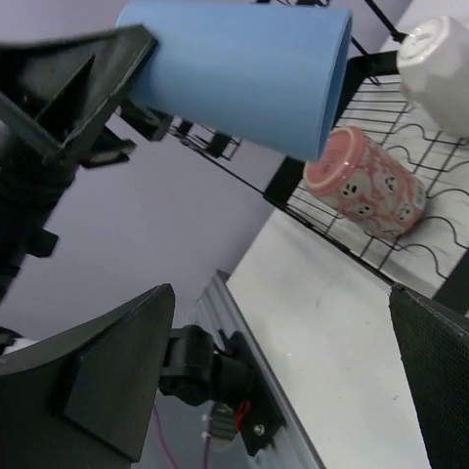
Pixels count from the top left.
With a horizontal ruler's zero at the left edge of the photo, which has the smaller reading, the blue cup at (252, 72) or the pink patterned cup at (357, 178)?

the blue cup

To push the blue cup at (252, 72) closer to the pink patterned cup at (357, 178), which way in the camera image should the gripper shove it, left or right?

right

